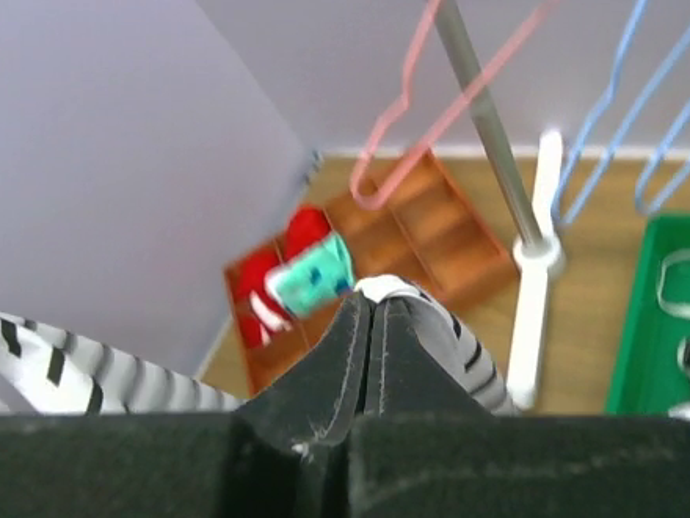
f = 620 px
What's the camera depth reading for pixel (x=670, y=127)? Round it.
about 27 inches
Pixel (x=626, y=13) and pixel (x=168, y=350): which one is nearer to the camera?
pixel (x=626, y=13)
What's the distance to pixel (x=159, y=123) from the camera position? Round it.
about 34 inches
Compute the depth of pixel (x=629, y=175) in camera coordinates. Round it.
about 28 inches
